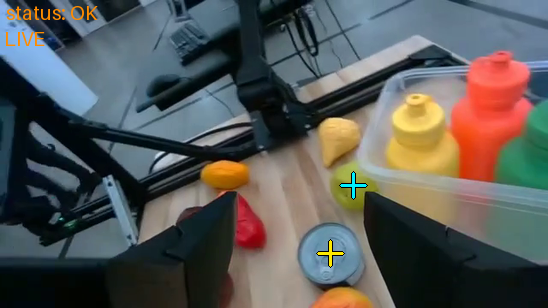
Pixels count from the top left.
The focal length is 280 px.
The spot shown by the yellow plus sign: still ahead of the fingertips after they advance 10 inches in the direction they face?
No

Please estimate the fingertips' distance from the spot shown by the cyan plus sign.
11.9 inches

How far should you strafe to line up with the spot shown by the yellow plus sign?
2.5 inches right

